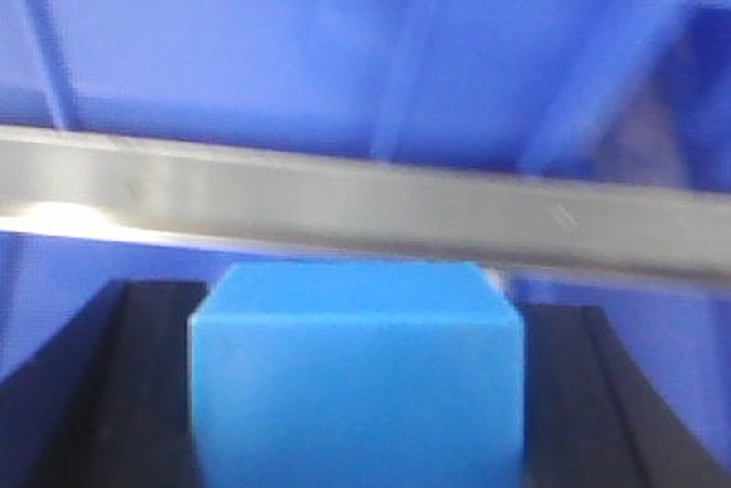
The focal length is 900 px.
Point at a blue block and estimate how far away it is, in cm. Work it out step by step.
Pixel: (357, 386)
Edge pixels: (198, 451), (521, 451)
Span in the image = 521 - 198 = 323 px
Real span ≈ 3.3 cm
Depth = focal length * real span / span in the image = 900 * 3.3 / 323 = 9.2 cm
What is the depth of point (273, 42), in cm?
31.5
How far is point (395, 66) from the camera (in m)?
0.329
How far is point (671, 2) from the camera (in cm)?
29.9
